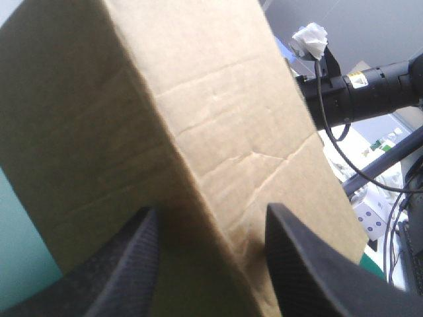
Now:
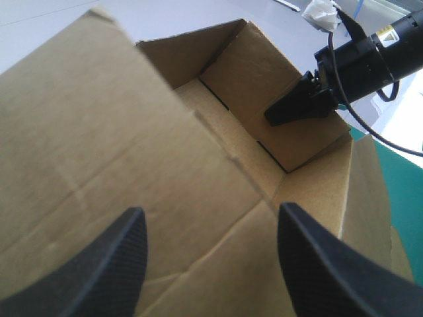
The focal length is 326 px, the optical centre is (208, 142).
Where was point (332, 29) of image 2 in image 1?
[318, 57]
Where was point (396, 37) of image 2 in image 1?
[365, 82]
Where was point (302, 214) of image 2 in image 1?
on the gripper
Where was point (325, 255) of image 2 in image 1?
on the gripper
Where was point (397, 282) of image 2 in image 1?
on the gripper
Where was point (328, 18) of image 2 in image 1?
[318, 45]
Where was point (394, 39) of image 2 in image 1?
[364, 84]
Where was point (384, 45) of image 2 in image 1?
[354, 87]
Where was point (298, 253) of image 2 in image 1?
on the gripper
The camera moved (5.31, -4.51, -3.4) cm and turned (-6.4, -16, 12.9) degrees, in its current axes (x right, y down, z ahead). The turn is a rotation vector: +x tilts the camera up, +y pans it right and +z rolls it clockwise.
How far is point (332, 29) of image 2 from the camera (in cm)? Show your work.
In image 1: (318, 57)
Lens distortion: small
Corrected for the turn = (318, 57) rotated by (6.4, 16, -12.9) degrees = (408, -37)
Parallax in x = 408 - 332 = 76 px
Pixels from centre = 408 - 208 = 200 px
Depth = (focal length * move right - pixels from centre * move ahead) / parallax = (326 * 5.31 - 200 * (-3.4)) / 76 = (1731.06 - (-680)) / 76 = 2411.06 / 76 = 31.7 cm
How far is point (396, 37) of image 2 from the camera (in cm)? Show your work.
In image 1: (365, 82)
Lens distortion: small
Corrected for the turn = (365, 82) rotated by (6.4, 16, -12.9) degrees = (479, -27)
Parallax in x = 479 - 396 = 83 px
Pixels from centre = 479 - 208 = 271 px
Depth = (focal length * move right - pixels from centre * move ahead) / parallax = (326 * 5.31 - 271 * (-3.4)) / 83 = (1731.06 - (-921.4)) / 83 = 2652.46 / 83 = 32.0 cm
